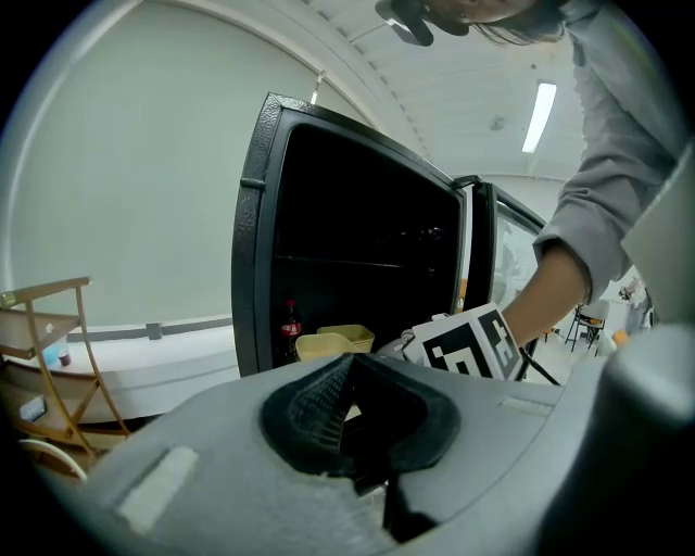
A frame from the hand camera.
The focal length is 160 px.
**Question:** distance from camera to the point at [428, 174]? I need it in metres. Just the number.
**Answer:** 0.226

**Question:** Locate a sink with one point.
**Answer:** Sink not visible

